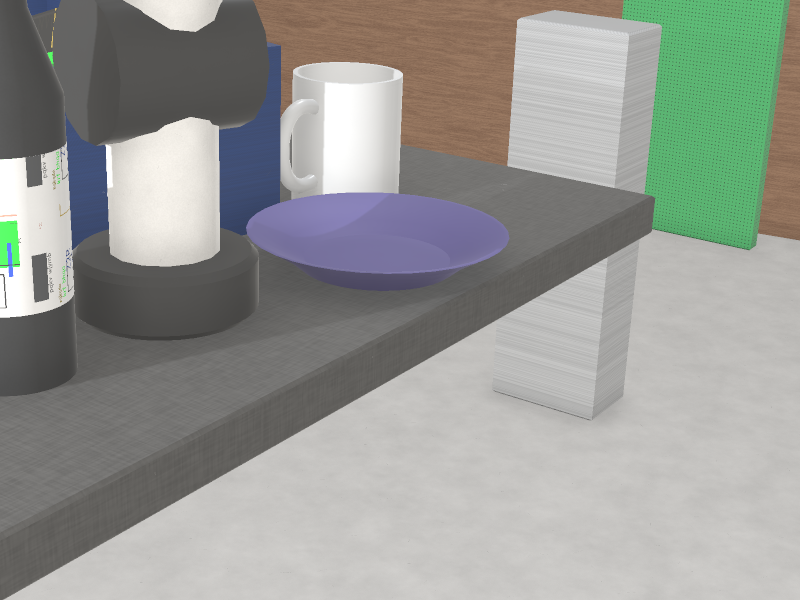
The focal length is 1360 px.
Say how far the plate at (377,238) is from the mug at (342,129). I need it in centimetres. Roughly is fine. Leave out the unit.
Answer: 8
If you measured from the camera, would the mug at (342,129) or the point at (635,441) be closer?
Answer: mug at (342,129)
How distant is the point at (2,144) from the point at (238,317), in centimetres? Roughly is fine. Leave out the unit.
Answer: 17
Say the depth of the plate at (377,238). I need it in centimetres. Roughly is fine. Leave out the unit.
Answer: 87
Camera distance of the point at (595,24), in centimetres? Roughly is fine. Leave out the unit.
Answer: 215
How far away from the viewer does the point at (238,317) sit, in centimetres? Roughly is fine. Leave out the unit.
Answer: 73
